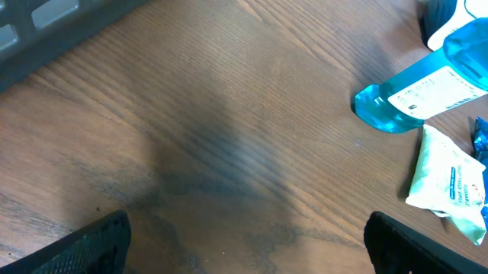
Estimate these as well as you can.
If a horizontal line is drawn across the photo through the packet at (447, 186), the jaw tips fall below it.
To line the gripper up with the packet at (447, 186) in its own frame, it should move 203 mm to the right and 81 mm down.
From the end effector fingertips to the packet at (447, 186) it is 253 mm.
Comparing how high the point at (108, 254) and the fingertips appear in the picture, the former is lower.
